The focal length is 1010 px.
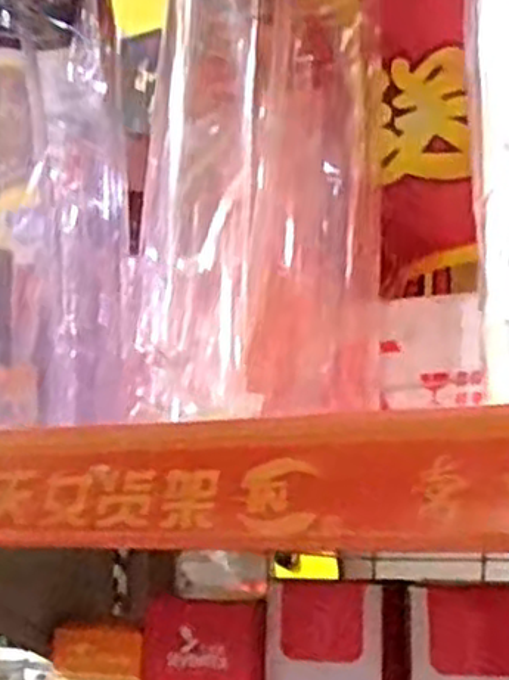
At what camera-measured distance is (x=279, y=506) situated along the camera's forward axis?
28.8 cm

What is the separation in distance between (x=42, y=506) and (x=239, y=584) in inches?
15.32

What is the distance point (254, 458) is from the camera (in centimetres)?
29.9

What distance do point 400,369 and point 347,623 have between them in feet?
0.44

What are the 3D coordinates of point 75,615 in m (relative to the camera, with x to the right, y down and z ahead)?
(-0.116, 0.180, 0.651)

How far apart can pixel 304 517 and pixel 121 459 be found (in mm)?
67

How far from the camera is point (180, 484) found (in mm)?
305

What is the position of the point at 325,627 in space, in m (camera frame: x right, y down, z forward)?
(0.037, 0.151, 0.524)

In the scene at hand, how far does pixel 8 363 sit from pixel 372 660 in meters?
0.24

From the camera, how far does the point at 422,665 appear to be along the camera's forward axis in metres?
0.49

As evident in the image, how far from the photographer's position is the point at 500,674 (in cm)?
47.5

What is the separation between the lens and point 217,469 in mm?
306

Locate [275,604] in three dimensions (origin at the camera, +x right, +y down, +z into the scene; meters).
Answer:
(0.011, 0.144, 0.544)

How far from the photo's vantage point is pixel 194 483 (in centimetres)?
30.3

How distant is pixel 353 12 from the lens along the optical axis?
18.30 inches

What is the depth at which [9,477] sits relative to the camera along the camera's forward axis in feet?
1.13

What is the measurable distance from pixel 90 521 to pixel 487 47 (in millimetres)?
199
